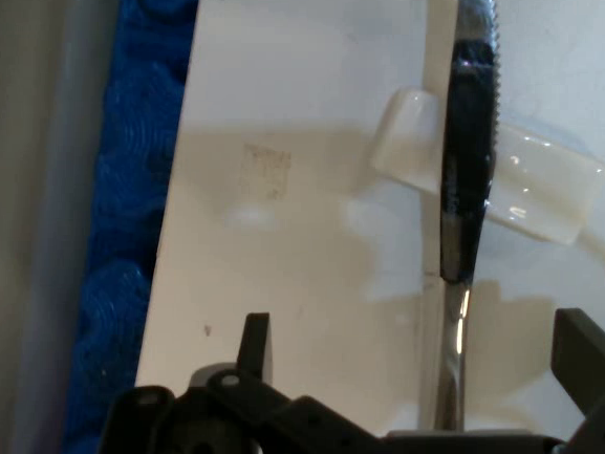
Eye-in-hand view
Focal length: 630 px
Question: Distance between the surface at (268, 14) and the serrated knife near (467, 177) please
Use a full sentence.
Answer: The surface at (268, 14) and the serrated knife near (467, 177) sit about 10 cm from each other.

Question: In terms of distance to the camera, which is greater: the surface at (111, 144) or the surface at (524, 18)? Use a full sentence.
Answer: Comparing how far the surface at (111, 144) and the surface at (524, 18) are from the camera, the farther is the surface at (111, 144).

Question: Which is nearer in depth, the surface at (268, 14) or the surface at (3, 237)? Use a full sentence.
Answer: For the surface at (268, 14) versus the surface at (3, 237), closer to the camera is the surface at (268, 14).

Question: Does the surface at (301, 330) or the serrated knife near (467, 177) sit farther from the camera? Use a full sentence.
Answer: Checking the surface at (301, 330) against the serrated knife near (467, 177), the farther from the camera turns out to be the surface at (301, 330).

Question: Which is closer to where the photo was taken from, the surface at (85, 228) or the surface at (331, 21)? Use a full sentence.
Answer: When the surface at (85, 228) and the surface at (331, 21) are compared by distance to the camera, the closer is the surface at (331, 21).

Question: Could you work out the distance between the surface at (524, 18) and the surface at (3, 237)? Use a full sentence.
Answer: The segment joining the surface at (524, 18) and the surface at (3, 237) has a length of 48 cm.

